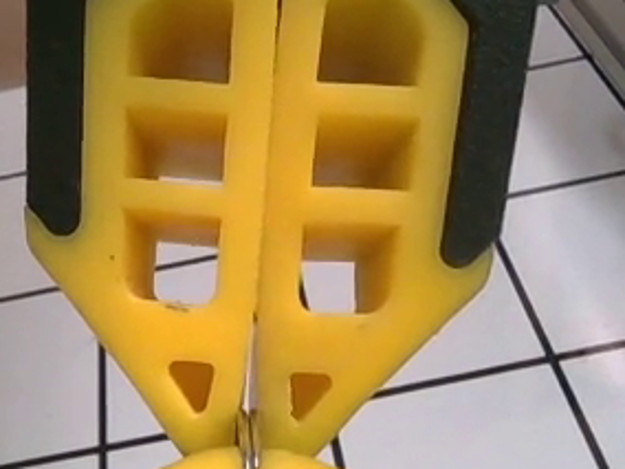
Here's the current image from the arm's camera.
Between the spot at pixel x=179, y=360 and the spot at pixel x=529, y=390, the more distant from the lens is the spot at pixel x=529, y=390.
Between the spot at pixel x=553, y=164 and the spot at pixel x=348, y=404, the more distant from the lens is the spot at pixel x=553, y=164.
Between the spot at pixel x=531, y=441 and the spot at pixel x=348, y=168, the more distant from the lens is the spot at pixel x=531, y=441.
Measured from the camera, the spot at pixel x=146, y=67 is ten centimetres away.
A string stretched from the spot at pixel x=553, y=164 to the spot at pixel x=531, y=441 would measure seventeen centimetres.
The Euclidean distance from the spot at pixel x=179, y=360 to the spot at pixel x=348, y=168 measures three centimetres.
